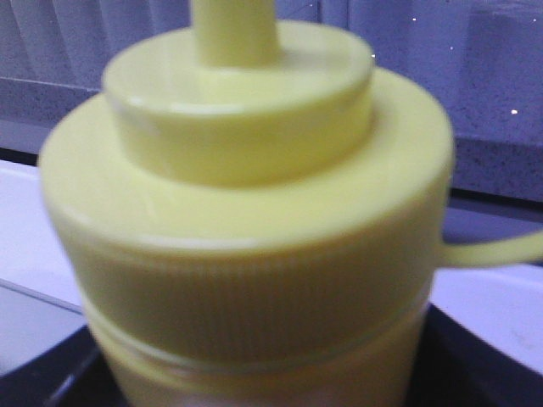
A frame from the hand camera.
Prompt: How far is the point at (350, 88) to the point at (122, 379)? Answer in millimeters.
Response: About 58 mm.

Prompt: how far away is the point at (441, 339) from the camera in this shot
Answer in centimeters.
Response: The point at (441, 339) sits about 7.2 cm away.

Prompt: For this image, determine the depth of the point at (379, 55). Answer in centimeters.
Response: About 41.6 cm.

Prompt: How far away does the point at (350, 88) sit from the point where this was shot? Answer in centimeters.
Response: 5.9 cm from the camera.

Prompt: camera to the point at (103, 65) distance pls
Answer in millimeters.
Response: It's roughly 404 mm from the lens.

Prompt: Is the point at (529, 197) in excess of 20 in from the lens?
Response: No

